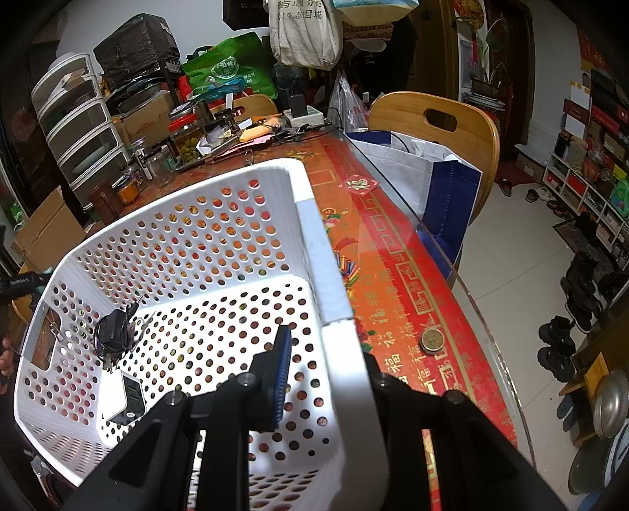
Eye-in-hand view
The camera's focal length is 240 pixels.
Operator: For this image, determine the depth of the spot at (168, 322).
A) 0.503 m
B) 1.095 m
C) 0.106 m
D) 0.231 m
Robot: D
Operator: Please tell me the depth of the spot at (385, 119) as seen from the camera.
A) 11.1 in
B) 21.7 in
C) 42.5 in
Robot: B
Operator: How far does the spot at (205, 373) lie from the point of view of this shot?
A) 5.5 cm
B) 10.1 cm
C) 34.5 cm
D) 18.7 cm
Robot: D
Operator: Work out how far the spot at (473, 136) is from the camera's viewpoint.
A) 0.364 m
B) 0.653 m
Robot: A
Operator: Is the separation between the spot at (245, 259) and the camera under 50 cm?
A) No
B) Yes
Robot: B
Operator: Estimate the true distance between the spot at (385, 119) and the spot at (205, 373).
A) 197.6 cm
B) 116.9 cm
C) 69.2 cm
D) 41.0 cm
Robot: C
